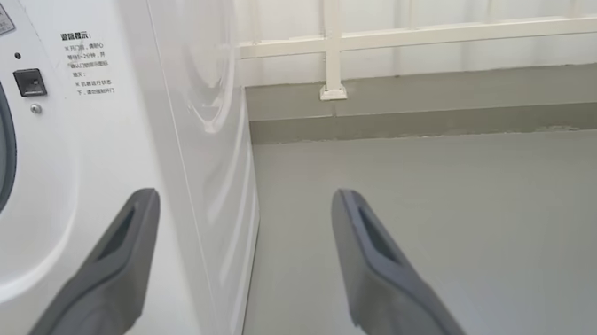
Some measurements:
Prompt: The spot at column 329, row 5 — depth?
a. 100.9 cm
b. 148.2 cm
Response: a

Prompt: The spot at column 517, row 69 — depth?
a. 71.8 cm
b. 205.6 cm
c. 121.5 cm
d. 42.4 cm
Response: c

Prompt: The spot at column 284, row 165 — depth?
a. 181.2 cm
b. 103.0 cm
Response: b

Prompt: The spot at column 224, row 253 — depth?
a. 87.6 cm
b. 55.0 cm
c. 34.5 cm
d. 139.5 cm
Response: b

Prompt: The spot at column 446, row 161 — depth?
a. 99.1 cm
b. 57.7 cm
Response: a

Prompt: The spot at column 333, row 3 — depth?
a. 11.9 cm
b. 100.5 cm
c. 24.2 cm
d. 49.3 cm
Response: b

